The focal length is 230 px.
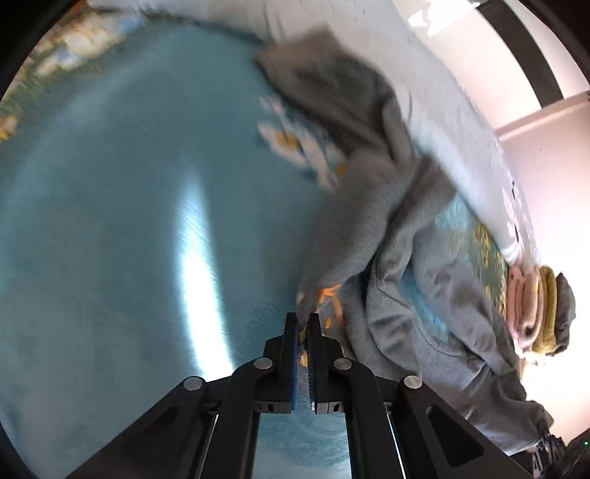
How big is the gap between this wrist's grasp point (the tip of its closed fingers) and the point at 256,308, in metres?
0.031

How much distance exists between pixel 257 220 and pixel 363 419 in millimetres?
134

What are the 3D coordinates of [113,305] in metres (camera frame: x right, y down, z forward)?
(-0.115, 0.029, 0.104)

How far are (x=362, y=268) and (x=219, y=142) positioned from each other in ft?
0.466

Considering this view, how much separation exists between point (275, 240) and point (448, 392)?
28.9 cm

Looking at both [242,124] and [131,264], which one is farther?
[242,124]

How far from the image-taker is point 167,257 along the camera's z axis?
12.5 centimetres

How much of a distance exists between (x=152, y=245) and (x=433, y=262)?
0.844ft

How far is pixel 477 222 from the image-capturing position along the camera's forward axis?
320mm

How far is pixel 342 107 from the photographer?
191mm

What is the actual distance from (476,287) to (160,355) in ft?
1.174

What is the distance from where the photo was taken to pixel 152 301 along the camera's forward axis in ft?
0.382

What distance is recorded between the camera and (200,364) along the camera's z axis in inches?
4.81

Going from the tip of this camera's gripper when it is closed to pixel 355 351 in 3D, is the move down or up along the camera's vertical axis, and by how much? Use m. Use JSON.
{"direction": "down", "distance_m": 0.035}

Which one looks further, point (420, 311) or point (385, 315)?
point (420, 311)

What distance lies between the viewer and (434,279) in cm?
21.8

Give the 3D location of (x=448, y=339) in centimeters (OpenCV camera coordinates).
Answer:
(18.3, 9.9, 22.3)

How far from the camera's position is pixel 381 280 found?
16.2 cm

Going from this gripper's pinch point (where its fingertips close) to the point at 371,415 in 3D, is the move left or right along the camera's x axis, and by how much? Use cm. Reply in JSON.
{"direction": "right", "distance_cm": 2.1}

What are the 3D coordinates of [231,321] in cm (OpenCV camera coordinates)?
(-4.3, 4.0, 13.6)

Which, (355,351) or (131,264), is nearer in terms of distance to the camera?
(131,264)

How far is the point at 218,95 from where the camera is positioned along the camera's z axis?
0.509ft

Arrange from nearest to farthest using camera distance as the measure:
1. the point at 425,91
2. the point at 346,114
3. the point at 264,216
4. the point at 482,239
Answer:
the point at 264,216 → the point at 346,114 → the point at 425,91 → the point at 482,239

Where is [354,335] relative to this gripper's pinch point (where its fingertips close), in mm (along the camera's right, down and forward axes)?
(40, 20, 24)

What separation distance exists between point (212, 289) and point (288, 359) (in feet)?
0.245

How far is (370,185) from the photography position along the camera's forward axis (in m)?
0.156

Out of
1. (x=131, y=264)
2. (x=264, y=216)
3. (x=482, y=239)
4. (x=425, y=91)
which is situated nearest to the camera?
(x=131, y=264)
